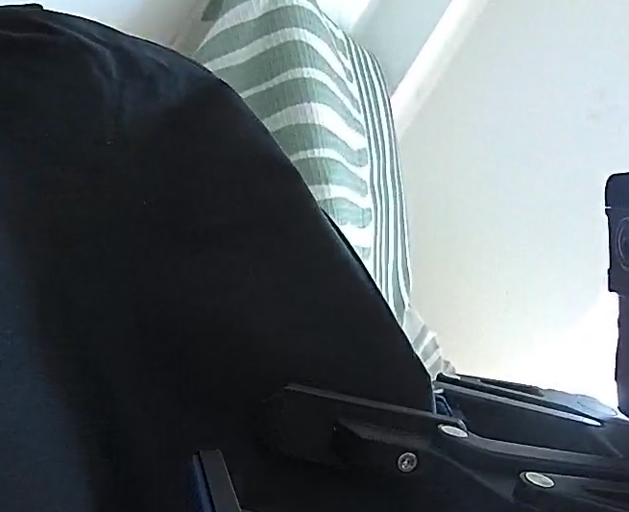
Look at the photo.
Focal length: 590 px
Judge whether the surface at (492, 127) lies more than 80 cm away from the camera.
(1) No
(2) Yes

(2)

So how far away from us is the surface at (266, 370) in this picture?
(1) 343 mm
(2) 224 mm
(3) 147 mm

(3)

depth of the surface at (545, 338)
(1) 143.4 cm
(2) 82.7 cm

(1)

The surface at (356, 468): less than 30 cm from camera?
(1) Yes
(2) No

(1)

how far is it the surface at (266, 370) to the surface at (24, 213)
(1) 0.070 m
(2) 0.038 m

(1)

